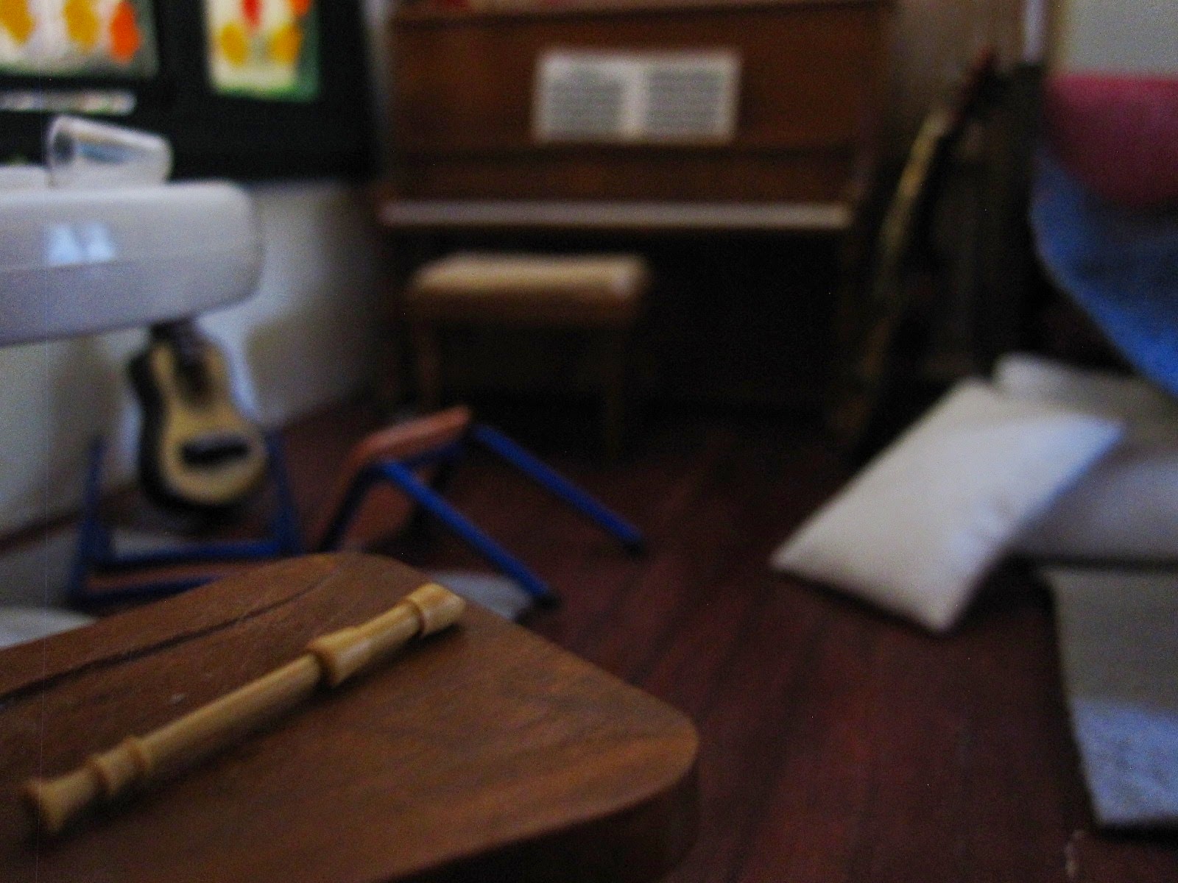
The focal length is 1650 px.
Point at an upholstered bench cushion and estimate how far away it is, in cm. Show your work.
Location: (530, 288)
Endpoints: (406, 292), (646, 288)
Apparent size = sqrt((646 - 406)**2 + (292 - 288)**2) = 240 px
True size ~ 5.5 cm
Depth = focal length * true size / apparent size = 1650 * 5.5 / 240 = 37.8 cm
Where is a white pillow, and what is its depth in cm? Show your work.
Location: (945, 500)
Endpoints: (816, 580), (1084, 413)
Apparent size = sqrt((1084 - 816)**2 + (580 - 413)**2) = 316 px
True size ~ 5.5 cm
Depth = focal length * true size / apparent size = 1650 * 5.5 / 316 = 28.7 cm
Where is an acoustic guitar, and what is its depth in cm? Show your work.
Location: (192, 423)
Endpoints: (164, 324), (216, 508)
Apparent size = sqrt((216 - 164)**2 + (508 - 324)**2) = 191 px
True size ~ 3.8 cm
Depth = focal length * true size / apparent size = 1650 * 3.8 / 191 = 32.8 cm
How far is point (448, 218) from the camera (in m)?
0.406
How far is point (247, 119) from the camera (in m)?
0.370
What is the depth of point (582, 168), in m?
0.416
